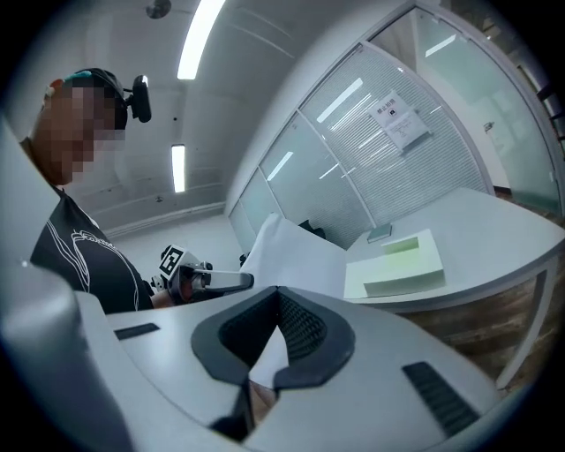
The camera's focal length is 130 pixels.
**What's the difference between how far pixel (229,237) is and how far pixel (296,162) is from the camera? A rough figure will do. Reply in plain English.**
Roughly 216 centimeters farther from the camera.

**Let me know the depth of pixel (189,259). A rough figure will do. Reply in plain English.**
Close to 23 centimeters.

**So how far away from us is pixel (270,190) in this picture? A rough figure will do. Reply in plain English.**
It's about 214 centimeters away.

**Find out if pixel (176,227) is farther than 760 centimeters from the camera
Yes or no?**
No

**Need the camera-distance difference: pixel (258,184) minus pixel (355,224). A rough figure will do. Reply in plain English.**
Estimated 107 centimeters.

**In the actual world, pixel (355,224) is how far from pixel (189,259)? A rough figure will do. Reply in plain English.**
Roughly 144 centimeters.

